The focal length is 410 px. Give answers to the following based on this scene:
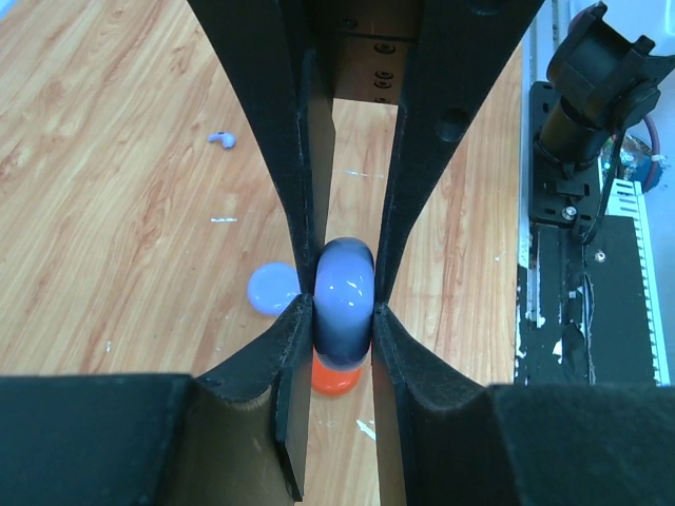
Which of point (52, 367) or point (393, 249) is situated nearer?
point (393, 249)

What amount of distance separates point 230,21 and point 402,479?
9.3 cm

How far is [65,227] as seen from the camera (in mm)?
416

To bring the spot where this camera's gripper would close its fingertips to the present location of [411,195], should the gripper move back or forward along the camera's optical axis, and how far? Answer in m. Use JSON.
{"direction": "back", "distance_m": 0.031}

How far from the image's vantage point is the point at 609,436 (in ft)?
0.103

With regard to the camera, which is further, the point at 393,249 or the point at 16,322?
the point at 16,322

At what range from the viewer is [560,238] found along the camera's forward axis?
409 millimetres

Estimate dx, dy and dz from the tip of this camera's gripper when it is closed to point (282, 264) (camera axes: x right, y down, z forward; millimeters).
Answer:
(-56, -12, 227)

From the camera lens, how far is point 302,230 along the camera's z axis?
0.438 ft

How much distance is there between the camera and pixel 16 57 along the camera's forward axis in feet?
1.734

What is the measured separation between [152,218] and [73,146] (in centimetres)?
14.8

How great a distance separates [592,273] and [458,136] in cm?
35.5

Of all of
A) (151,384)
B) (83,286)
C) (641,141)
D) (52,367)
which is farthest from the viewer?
(641,141)

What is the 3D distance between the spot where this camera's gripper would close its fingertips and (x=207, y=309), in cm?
26.1

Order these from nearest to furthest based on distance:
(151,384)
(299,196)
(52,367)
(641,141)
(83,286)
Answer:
(151,384) < (299,196) < (52,367) < (83,286) < (641,141)

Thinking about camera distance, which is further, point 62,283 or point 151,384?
point 62,283

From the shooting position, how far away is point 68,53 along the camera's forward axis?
532 mm

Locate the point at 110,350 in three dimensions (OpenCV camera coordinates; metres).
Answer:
(-0.206, 0.083, 0.360)

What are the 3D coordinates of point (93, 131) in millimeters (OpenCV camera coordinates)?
(-291, -146, 473)

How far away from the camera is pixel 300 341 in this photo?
10.4 cm

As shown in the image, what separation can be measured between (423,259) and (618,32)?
0.780 feet

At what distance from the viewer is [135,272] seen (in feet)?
1.291

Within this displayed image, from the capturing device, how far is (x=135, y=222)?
41.8 centimetres

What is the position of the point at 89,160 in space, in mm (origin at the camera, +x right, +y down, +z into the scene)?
(-284, -107, 454)

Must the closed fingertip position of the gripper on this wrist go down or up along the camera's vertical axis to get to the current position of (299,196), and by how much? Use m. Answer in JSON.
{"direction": "up", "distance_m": 0.037}

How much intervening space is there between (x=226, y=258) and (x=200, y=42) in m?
0.327

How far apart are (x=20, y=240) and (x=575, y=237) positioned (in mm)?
555
